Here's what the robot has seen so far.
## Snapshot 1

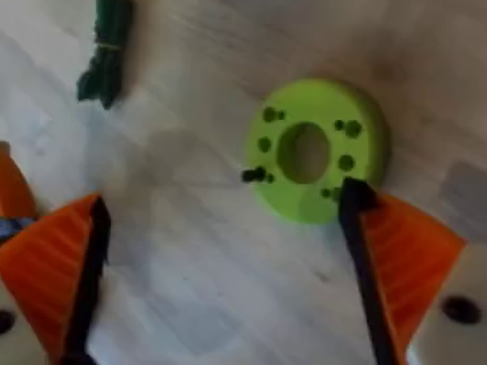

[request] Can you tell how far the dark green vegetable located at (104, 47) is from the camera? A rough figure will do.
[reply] 421 mm, roughly.
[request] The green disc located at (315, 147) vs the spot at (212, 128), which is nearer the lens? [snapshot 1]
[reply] The closer one is the green disc located at (315, 147).
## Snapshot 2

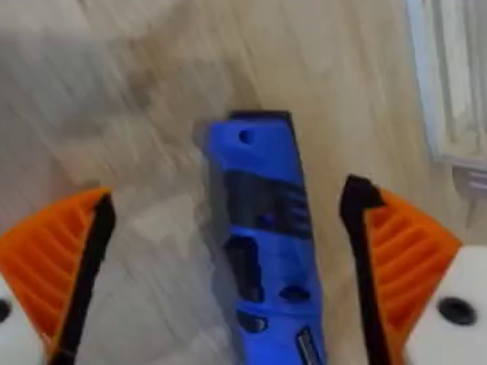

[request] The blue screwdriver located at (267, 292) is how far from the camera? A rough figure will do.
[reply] Its depth is about 231 mm.
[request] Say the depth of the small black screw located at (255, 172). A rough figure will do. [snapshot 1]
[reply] Depth: 323 mm.
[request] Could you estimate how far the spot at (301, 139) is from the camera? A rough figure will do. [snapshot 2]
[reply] Estimated at 292 mm.
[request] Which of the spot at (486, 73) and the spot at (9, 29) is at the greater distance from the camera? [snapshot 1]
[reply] the spot at (9, 29)
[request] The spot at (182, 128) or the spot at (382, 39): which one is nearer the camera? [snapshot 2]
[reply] Pretty sure it's the spot at (182, 128).
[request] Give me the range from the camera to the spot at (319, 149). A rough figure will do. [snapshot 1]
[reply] Maybe 317 mm.
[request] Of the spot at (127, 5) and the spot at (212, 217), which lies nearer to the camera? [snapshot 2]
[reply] The spot at (127, 5), it seems.
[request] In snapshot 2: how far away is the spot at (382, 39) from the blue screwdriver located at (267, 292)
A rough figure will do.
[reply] roughly 187 mm
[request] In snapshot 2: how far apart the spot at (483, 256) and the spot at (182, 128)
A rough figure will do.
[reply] Around 148 mm.
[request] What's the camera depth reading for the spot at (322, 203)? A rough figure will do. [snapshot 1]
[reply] About 303 mm from the camera.
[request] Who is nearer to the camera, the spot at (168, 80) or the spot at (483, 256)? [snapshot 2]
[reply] Going with the spot at (483, 256).
